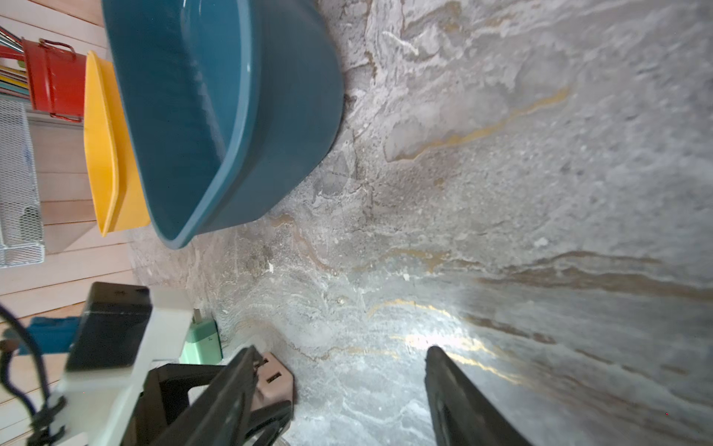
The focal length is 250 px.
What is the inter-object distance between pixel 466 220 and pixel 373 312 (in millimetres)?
71

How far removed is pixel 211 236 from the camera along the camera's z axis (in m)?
0.279

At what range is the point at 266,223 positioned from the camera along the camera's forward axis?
0.202 metres

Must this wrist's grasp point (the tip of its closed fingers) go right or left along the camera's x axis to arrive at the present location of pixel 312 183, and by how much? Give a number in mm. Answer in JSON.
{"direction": "left", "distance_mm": 21}

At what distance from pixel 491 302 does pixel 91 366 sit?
0.604 ft

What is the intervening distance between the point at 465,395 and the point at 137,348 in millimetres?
152

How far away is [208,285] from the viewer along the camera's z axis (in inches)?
11.78

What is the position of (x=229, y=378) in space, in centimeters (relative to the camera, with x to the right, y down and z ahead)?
(-3.3, 4.3, 7.3)

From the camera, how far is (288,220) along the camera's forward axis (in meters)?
0.183

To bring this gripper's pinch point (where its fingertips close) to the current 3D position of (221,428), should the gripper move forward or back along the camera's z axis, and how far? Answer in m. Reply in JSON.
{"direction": "back", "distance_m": 0.034}

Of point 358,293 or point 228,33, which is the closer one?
point 358,293

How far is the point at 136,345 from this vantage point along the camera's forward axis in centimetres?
12.7

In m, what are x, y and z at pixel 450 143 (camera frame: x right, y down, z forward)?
(0.045, -0.030, 0.106)

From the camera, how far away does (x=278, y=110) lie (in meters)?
0.102

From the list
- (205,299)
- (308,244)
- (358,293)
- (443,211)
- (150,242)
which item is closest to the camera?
(443,211)

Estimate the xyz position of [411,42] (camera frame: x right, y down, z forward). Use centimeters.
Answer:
(3.0, -7.4, 11.1)

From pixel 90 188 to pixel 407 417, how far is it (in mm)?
875

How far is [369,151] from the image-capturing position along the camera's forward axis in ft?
0.434

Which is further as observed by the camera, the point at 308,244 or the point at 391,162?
the point at 308,244

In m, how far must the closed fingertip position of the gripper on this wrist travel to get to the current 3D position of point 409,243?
0.058

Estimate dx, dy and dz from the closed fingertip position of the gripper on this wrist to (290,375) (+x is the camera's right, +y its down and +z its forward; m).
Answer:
(-0.044, 0.066, 0.106)

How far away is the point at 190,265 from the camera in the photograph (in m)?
0.336

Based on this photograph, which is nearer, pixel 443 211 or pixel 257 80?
pixel 257 80

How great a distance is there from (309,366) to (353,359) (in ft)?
0.158

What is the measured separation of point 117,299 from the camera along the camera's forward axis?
0.394 ft

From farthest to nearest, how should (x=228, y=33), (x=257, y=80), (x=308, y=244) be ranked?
1. (x=228, y=33)
2. (x=308, y=244)
3. (x=257, y=80)

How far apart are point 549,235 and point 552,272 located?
0.012 metres
